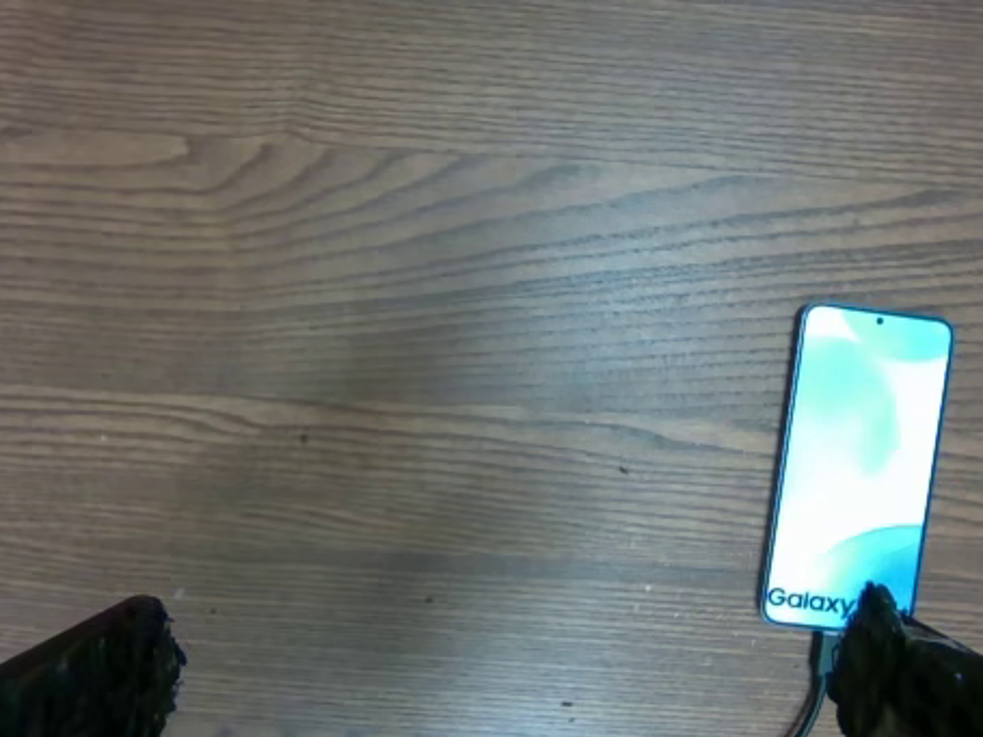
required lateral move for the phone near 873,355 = Right.
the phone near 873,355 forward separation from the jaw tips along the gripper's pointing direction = 241 mm.
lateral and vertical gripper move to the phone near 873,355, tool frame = Right 173 mm and down 62 mm.
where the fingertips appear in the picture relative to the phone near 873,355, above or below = Below.
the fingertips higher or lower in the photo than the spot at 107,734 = Higher.
